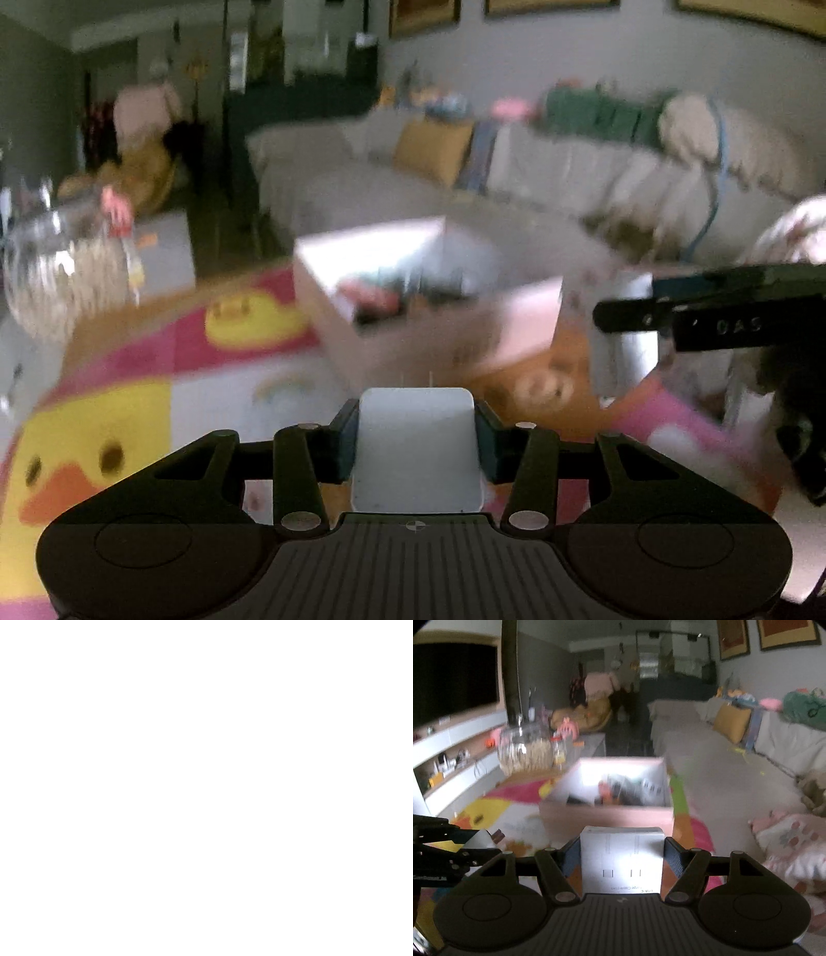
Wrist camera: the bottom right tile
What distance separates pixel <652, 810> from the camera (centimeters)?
25.1 centimeters
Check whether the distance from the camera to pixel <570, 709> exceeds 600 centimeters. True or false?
False
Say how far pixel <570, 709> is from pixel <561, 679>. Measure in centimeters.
113.1 centimeters
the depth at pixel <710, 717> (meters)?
1.729 meters
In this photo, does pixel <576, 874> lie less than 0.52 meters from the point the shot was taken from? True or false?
True
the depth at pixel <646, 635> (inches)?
74.7 inches
